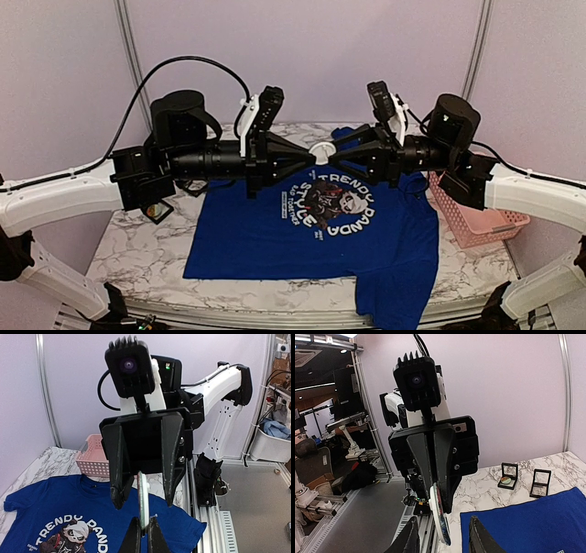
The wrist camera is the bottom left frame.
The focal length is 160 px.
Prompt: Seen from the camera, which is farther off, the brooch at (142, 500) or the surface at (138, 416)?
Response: the surface at (138, 416)

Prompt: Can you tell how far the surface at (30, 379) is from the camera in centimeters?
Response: 58.2 centimeters

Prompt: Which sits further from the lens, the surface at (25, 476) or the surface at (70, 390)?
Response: the surface at (70, 390)

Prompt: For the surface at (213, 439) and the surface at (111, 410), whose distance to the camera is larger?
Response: the surface at (111, 410)

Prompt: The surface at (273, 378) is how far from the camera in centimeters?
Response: 53.0 centimeters

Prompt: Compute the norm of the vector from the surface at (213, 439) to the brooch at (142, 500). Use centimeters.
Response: 44.4 centimeters

